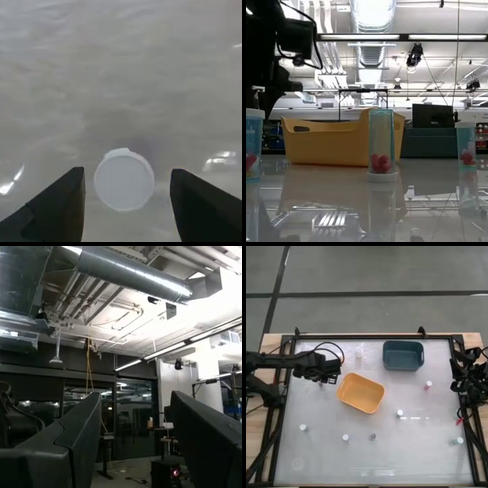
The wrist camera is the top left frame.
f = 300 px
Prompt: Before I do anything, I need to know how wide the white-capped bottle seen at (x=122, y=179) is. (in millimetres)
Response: 28 mm or so.

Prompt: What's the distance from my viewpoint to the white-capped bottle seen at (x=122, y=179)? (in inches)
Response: 5.4 in from the camera.

